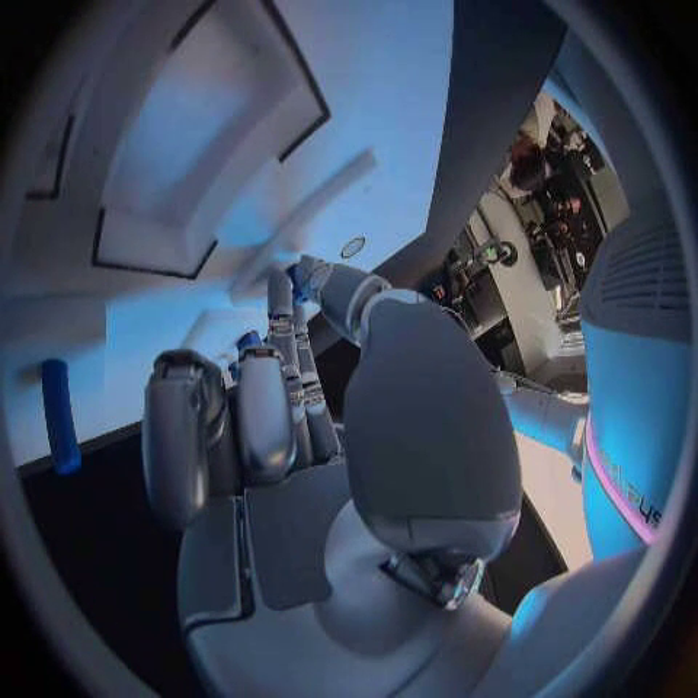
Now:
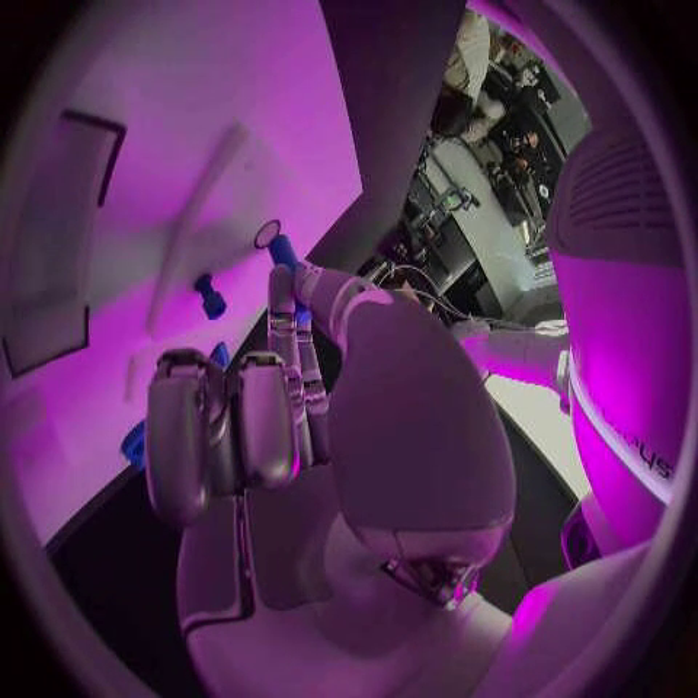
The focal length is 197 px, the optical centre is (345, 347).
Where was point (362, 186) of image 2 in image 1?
[426, 226]
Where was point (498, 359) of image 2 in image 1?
[517, 414]
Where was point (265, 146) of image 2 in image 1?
[380, 177]
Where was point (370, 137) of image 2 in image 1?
[444, 189]
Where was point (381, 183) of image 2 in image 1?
[440, 228]
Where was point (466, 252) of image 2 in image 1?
[497, 306]
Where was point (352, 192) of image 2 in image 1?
[418, 231]
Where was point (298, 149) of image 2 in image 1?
[398, 186]
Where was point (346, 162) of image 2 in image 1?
[423, 205]
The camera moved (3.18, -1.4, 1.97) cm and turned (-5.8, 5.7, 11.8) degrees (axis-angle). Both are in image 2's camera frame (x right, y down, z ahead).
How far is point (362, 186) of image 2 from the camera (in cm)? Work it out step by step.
Same point in image 1: (426, 226)
Lens distortion: too large to triangulate
Depth ≈ 19.0 cm
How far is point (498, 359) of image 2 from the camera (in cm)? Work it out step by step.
Same point in image 1: (517, 414)
Lens distortion: too large to triangulate
Depth ≈ 37.5 cm
